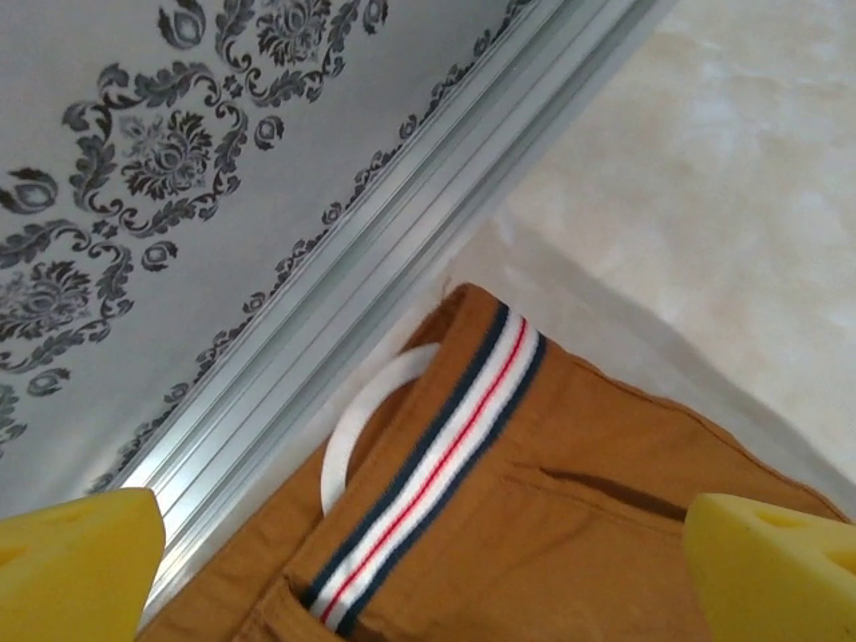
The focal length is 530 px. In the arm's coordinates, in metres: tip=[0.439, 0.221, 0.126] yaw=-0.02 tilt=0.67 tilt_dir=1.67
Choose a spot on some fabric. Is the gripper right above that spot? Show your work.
Fabric: pixel (562, 535)
Going straight down, the gripper lands at: (442, 485)
Offset right in the picture ≈ 0.036 m
Offset up in the picture ≈ -0.016 m
Picture right, in the arm's axes = (cos(yaw), sin(yaw)) = (cos(-0.02), sin(-0.02)) = (1.000, -0.020)
Picture up, in the arm's axes = (-sin(yaw), cos(yaw)) = (0.020, 1.000)
Move = offset right × picture right + offset up × picture up = 0.036 × (1.000, -0.020) + (-0.016) × (0.020, 1.000) = (0.036, -0.017) m
Goal = tip + move = (0.439, 0.221) + (0.036, -0.017) = (0.475, 0.204) m
Distance to move = √(0.036² + (-0.017)²) = 0.040 m
Lined up (within 0.02 m)? 0.040 ≥ 0.02, so no
